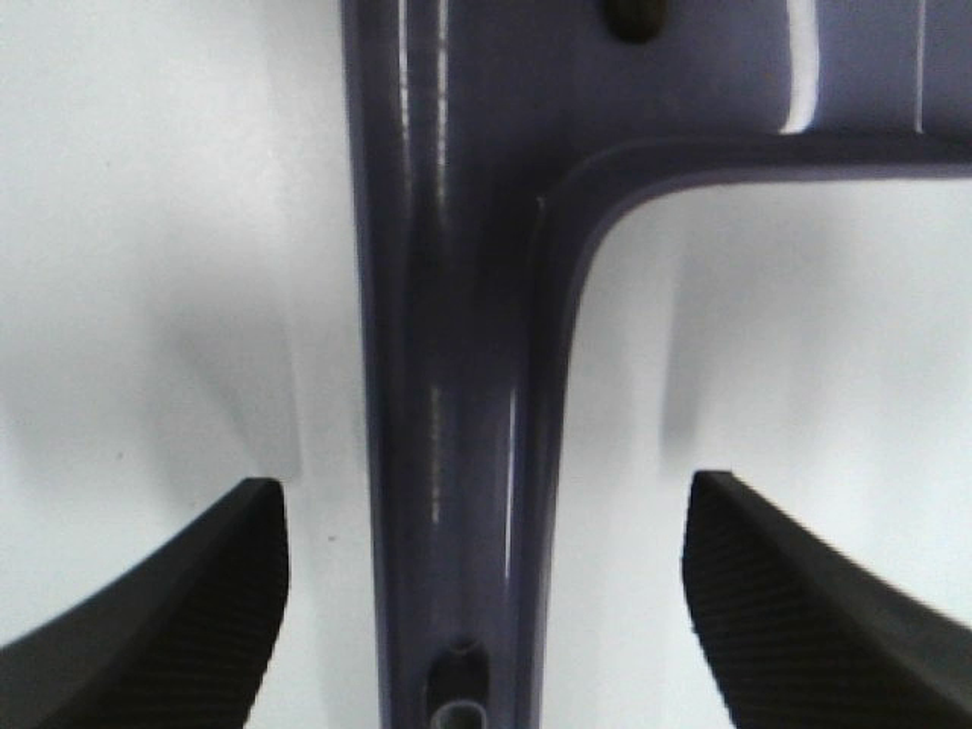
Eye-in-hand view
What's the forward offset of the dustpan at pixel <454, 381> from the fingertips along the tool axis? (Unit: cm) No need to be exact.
2
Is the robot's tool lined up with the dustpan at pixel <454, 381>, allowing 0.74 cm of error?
no
